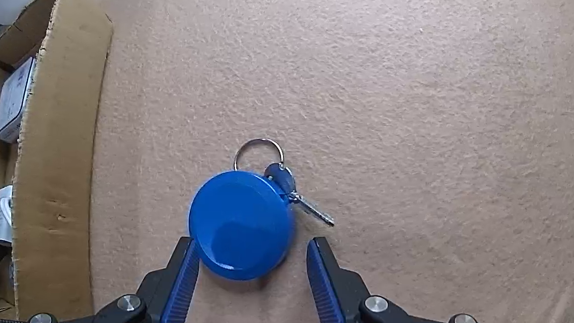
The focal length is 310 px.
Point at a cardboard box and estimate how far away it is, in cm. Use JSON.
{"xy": [64, 28], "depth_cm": 16.4}
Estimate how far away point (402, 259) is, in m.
0.12
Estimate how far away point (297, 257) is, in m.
0.14
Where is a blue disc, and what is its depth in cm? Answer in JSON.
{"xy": [240, 216], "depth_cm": 13.2}
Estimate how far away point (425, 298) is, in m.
0.11
